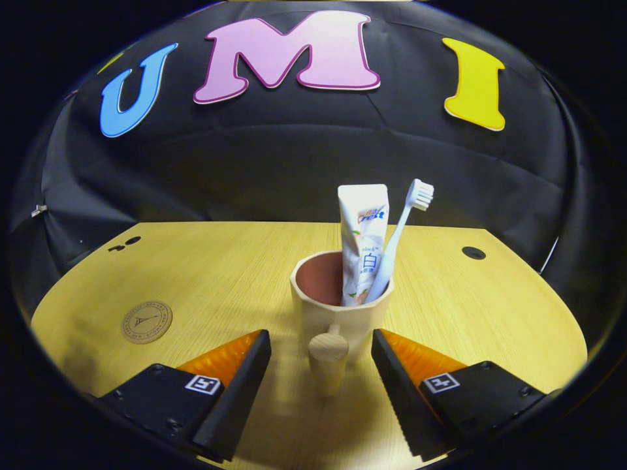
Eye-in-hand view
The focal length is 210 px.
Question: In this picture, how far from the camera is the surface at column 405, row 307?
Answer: 21.4 cm

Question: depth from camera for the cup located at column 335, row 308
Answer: 11.2 cm

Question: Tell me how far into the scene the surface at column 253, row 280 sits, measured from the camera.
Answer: 28.5 cm

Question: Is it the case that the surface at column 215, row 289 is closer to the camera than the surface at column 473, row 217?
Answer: yep

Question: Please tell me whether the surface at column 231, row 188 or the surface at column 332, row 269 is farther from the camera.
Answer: the surface at column 231, row 188

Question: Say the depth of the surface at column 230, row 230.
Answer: 46.8 cm

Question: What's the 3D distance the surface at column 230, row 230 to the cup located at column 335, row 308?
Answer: 41.5 cm

